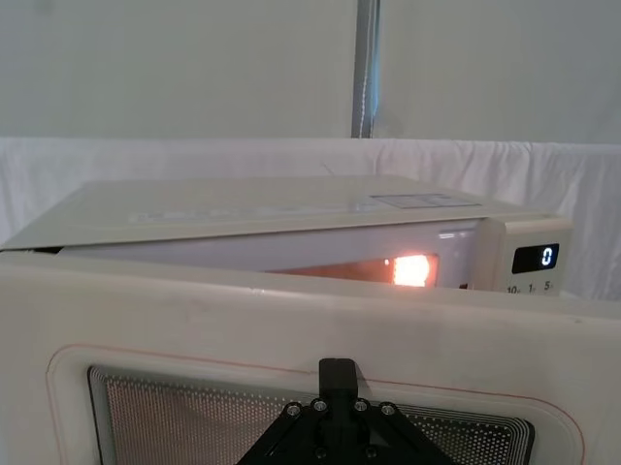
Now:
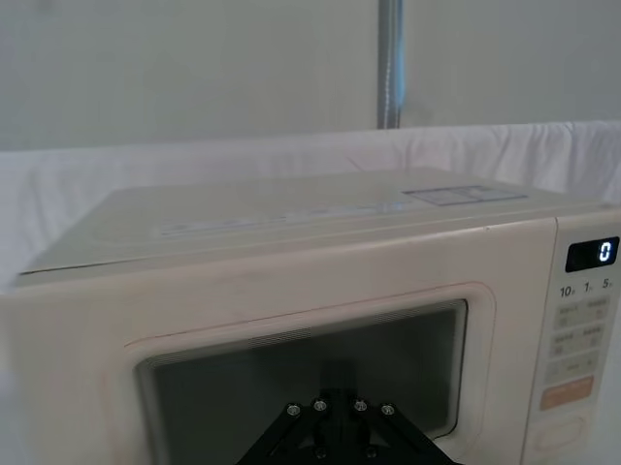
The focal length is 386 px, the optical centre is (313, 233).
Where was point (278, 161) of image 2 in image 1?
[254, 162]
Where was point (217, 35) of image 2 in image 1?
[199, 36]
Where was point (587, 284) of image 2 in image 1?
[531, 285]
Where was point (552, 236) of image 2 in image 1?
[500, 240]
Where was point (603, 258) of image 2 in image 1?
[545, 262]
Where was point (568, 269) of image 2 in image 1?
[514, 271]
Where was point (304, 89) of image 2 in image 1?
[282, 95]
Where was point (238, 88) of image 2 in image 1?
[217, 90]
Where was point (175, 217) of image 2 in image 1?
[149, 207]
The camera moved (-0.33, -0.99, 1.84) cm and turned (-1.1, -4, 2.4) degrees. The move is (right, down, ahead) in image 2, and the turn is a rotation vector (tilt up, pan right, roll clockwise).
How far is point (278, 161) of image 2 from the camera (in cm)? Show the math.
Match in image 1: (254, 162)
Lens distortion: small
Without the rotation = (254, 162) rotated by (1.1, 4, -2.4) degrees = (278, 157)
Parallax in y = 157 - 161 = -4 px, too small to triangulate
Depth by eye: about 56.5 cm
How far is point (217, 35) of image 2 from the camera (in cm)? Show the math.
Match in image 1: (199, 36)
Lens distortion: small
Without the rotation = (199, 36) rotated by (1.1, 4, -2.4) degrees = (219, 35)
Parallax in x = 219 - 217 = 2 px, too small to triangulate
Depth by eye: about 73.6 cm
